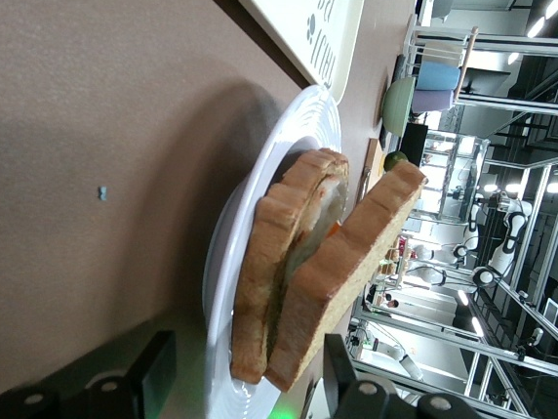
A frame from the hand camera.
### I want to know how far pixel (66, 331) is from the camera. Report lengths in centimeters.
11.7 centimeters.

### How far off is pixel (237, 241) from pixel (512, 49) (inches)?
53.4 inches.

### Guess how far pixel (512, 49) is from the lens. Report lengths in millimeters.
1170 millimeters.

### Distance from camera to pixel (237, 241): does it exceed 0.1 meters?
Yes.

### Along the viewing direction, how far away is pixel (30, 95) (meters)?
0.092 meters.

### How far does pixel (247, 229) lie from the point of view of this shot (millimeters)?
158 millimeters.

